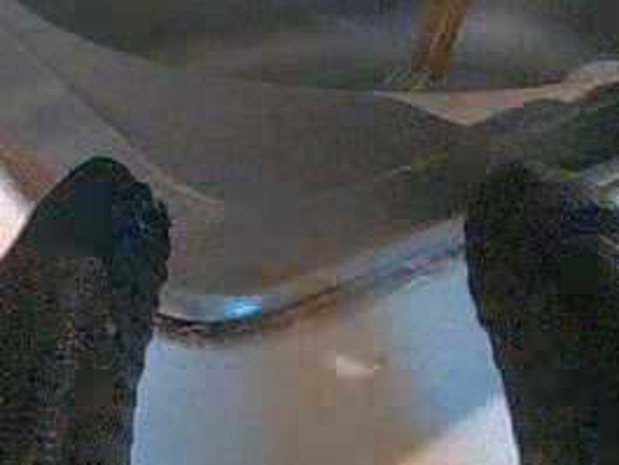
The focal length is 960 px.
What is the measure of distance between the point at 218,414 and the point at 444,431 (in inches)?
1.22

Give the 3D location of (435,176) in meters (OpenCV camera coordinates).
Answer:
(0.023, -0.011, 0.180)

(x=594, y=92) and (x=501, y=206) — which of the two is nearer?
(x=501, y=206)

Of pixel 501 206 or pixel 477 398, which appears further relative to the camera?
pixel 477 398

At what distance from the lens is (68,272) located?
3.15 inches

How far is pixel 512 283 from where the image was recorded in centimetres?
9.5

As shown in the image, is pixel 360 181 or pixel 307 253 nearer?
pixel 307 253

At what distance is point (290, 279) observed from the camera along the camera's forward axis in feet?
0.487

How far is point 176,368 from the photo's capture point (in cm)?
13.7

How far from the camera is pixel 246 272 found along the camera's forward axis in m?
0.149

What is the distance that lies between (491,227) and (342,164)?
9.1 centimetres

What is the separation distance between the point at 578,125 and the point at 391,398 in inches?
3.66

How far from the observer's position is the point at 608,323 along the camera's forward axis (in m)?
0.076

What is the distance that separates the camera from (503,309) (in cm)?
9.9

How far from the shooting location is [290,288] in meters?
0.147

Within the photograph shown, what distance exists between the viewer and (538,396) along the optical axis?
0.284ft

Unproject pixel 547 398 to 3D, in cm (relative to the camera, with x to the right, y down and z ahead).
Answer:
(2.0, 1.4, 8.3)

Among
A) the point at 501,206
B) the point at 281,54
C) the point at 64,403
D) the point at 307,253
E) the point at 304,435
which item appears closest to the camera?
the point at 64,403

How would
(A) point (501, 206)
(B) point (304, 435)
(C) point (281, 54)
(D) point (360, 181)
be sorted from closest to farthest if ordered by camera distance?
(A) point (501, 206) < (B) point (304, 435) < (D) point (360, 181) < (C) point (281, 54)

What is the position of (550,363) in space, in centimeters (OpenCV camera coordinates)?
(2.0, 1.1, 8.3)

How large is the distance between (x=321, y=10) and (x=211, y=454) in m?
0.526

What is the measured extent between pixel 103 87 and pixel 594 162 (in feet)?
0.341

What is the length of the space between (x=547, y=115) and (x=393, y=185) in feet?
0.174
